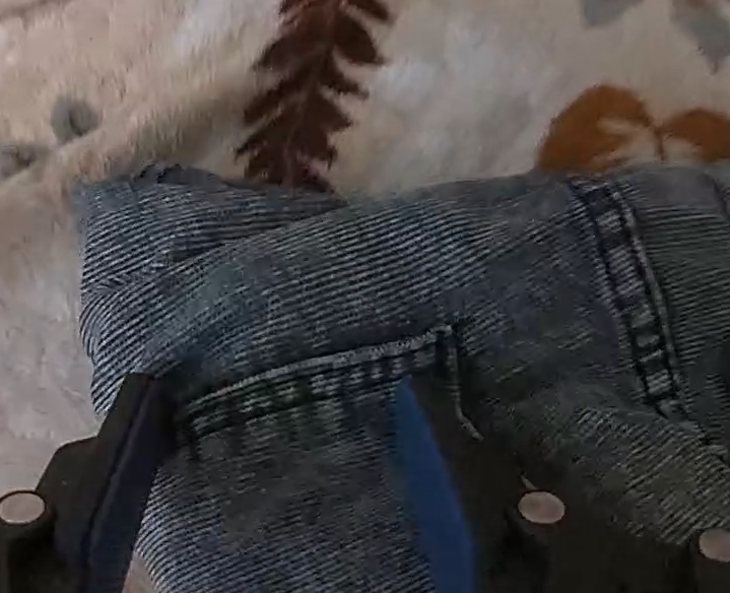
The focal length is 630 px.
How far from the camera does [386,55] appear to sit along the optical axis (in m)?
0.211

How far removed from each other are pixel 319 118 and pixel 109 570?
0.154 metres

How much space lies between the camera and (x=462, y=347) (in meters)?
0.108

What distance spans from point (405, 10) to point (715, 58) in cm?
15.4

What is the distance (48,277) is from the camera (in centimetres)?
15.6

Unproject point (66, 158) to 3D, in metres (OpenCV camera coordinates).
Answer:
(-0.083, -0.038, 0.158)

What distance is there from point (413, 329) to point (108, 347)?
5.7cm

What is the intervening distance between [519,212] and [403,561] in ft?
0.220

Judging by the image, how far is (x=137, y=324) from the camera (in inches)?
4.33

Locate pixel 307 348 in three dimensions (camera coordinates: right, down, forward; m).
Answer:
(-0.009, 0.009, 0.103)

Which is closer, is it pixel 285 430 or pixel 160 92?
pixel 285 430

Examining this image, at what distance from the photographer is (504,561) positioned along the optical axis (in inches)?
2.92

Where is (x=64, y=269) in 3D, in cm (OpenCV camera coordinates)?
(-8.2, -0.6, 15.8)

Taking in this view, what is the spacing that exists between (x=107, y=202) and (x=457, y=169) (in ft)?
0.359

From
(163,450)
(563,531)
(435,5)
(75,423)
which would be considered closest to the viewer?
(563,531)

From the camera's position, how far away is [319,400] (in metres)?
0.103

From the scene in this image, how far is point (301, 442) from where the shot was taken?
0.102 m

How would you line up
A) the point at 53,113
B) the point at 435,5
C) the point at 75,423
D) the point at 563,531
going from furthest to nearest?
1. the point at 435,5
2. the point at 53,113
3. the point at 75,423
4. the point at 563,531

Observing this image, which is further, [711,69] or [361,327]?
[711,69]

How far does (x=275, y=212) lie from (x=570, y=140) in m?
0.128

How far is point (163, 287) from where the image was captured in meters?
0.111

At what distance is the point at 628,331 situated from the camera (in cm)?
11.8

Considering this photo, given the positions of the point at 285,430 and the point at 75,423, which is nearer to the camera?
the point at 285,430
